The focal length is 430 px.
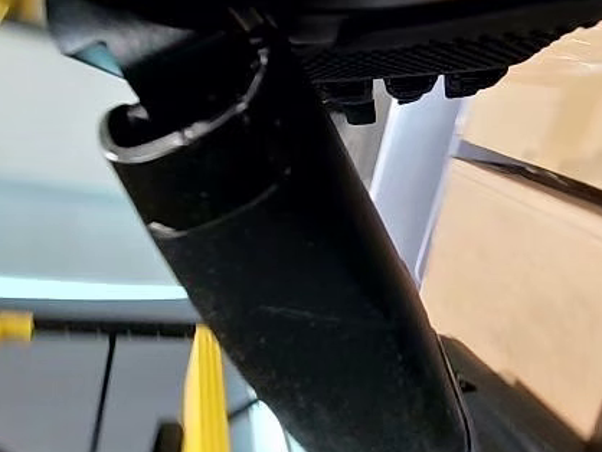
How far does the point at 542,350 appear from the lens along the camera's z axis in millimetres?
334

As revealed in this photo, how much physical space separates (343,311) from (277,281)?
15 mm

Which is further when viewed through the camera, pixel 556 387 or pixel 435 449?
pixel 556 387

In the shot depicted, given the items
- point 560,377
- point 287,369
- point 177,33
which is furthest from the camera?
point 560,377

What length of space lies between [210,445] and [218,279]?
77.3cm

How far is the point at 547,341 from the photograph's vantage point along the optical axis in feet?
1.08

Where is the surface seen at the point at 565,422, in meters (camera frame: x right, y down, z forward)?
(0.194, 0.144, 0.310)

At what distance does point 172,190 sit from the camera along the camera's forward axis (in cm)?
6.5

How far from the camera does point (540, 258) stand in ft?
1.13

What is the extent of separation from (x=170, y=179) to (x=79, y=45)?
0.02m

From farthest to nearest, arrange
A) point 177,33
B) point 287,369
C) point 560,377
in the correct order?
point 560,377, point 287,369, point 177,33

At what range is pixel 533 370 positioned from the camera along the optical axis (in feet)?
1.11

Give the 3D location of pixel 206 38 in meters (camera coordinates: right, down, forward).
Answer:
(-0.012, -0.025, 0.058)

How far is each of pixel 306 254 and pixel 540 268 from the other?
336 millimetres

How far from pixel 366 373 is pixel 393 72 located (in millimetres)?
61

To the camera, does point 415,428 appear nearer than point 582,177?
Yes

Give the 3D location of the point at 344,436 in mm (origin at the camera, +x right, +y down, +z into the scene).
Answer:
(10, 45, 96)

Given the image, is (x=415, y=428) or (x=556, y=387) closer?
(x=415, y=428)

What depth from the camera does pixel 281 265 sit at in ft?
0.24

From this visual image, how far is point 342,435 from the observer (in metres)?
0.10

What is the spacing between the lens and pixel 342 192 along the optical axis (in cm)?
7.1

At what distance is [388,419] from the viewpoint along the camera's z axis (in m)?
0.10

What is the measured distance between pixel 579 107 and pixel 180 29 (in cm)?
38.6
